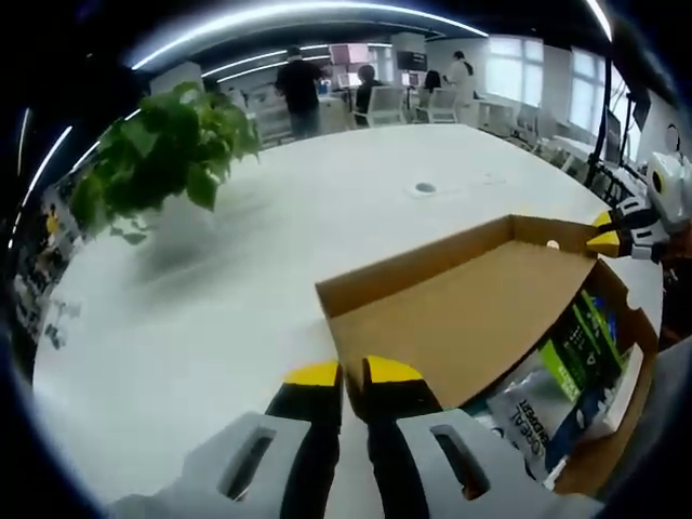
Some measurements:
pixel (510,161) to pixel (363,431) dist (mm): 807
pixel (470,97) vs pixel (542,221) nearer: pixel (542,221)
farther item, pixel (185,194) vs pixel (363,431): pixel (185,194)
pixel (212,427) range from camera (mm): 150
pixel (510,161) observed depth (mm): 575
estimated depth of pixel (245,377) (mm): 196
